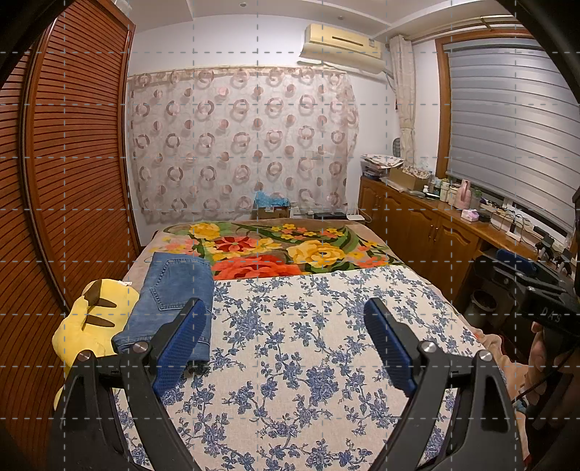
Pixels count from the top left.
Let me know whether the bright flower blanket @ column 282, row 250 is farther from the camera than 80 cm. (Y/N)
Y
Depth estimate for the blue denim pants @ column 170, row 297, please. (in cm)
36.9 cm
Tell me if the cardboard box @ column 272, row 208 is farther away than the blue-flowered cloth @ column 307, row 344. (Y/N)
Y
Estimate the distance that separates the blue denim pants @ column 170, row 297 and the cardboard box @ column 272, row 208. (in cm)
164.9 cm
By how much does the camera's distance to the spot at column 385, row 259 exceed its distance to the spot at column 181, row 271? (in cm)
70.0 cm
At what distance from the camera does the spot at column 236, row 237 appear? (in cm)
130.1 cm
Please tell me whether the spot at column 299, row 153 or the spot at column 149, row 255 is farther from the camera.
The spot at column 299, row 153
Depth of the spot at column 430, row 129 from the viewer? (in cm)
158.9 cm
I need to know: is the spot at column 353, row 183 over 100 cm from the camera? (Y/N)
Y
